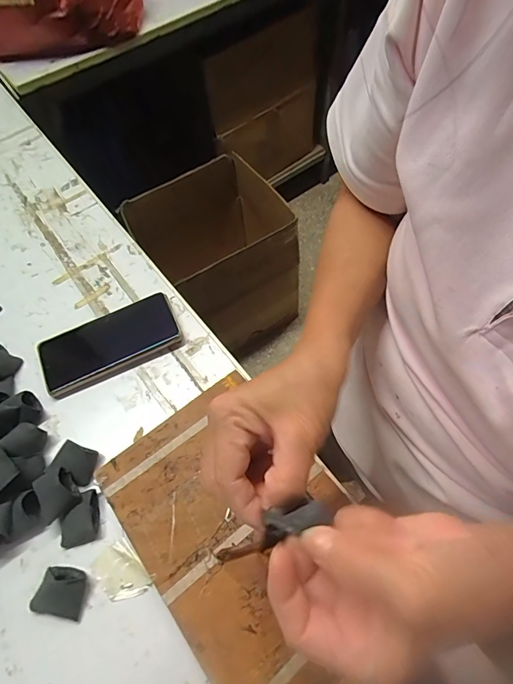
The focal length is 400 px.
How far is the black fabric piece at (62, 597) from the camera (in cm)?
34.8
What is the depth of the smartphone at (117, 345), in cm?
47.0
